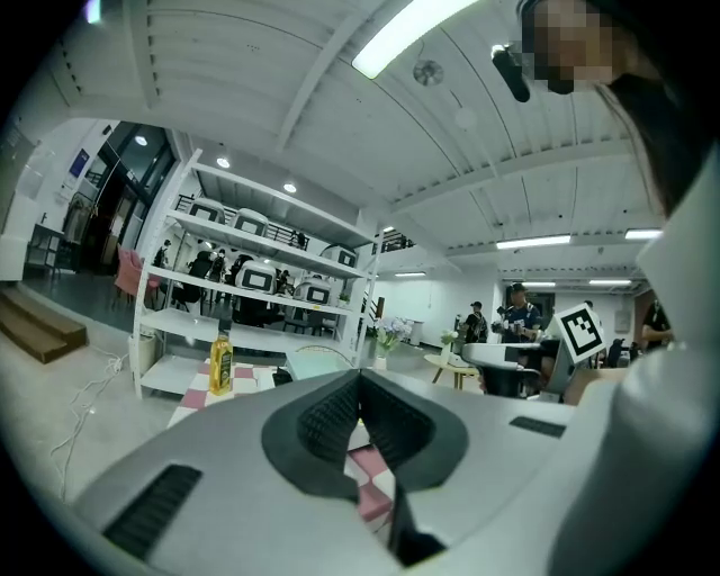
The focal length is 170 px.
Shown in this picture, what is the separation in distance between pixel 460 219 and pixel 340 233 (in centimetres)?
225.2

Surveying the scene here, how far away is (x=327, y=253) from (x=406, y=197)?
66.57 inches

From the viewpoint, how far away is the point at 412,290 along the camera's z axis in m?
5.390

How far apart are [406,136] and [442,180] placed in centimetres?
80.6

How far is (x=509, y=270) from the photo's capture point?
3814 millimetres

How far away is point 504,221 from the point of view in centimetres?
221.6

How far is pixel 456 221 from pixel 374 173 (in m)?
1.697

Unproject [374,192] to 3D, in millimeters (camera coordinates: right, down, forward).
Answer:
(244, -1504, 2470)

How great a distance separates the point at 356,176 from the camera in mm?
2209

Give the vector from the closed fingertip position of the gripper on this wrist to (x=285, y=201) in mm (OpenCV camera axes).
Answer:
(-648, -806, 1212)

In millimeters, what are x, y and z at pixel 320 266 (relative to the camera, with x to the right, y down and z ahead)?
(-376, -215, 1626)

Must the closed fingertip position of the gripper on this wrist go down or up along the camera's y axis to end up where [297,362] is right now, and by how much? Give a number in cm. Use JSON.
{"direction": "down", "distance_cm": 14.6}

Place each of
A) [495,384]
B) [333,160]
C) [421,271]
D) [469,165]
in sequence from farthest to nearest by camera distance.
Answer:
[421,271] > [333,160] > [469,165] > [495,384]

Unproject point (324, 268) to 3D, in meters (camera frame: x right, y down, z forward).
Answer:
(-0.350, -0.203, 1.718)

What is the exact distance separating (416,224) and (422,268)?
2.362m

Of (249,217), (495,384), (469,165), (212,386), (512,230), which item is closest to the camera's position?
(495,384)

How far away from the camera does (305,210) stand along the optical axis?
4.714 feet

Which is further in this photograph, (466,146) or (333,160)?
(333,160)

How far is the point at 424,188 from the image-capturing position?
2.173m

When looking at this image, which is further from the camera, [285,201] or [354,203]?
[354,203]

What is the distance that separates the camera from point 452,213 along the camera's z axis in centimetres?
251.7

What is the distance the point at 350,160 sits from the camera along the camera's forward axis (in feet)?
6.322

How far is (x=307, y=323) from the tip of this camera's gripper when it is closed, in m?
2.016

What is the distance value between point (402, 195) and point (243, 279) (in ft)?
8.044

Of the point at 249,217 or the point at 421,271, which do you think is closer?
the point at 249,217

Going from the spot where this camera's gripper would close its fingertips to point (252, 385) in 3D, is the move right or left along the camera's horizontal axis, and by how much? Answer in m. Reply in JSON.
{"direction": "left", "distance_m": 0.334}

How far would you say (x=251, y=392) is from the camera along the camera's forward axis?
39.3 centimetres
